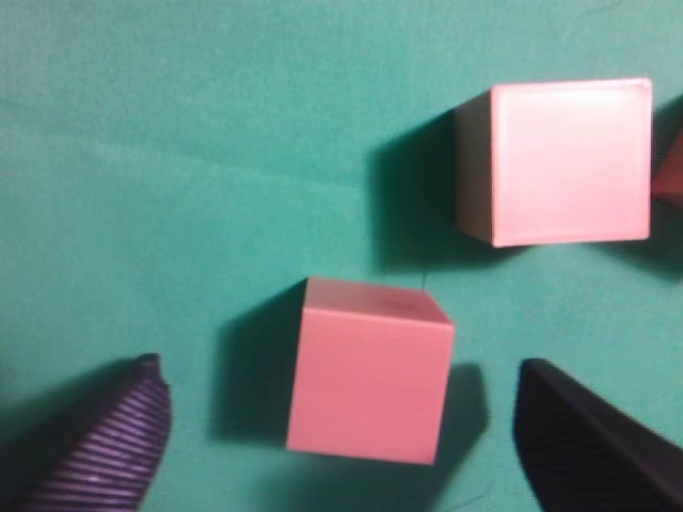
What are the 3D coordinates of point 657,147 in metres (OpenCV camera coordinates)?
(0.078, -0.022, 0.131)

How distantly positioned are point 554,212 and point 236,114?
0.248ft

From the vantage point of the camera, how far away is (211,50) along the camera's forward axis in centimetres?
12.5

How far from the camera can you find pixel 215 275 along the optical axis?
0.435 ft

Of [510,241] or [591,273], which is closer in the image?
[510,241]

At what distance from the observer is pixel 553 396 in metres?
0.10

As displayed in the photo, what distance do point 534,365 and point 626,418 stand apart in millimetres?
22

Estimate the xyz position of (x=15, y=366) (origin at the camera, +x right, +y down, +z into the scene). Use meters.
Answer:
(-0.084, 0.033, 0.135)

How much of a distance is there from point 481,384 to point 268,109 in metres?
0.09

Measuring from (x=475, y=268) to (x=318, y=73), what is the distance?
62mm

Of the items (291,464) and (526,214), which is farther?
(291,464)

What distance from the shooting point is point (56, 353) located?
13.5 centimetres

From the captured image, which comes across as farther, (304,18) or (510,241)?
(304,18)

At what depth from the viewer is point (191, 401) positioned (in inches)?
5.39

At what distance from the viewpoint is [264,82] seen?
12.6 centimetres

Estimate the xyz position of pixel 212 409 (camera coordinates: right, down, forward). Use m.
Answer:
(-0.034, 0.045, 0.137)

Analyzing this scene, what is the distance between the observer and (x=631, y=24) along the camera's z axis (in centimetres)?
12.6

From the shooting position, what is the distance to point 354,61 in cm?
12.6

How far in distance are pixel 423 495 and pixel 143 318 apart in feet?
0.29

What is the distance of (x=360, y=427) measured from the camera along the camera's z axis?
0.11 m
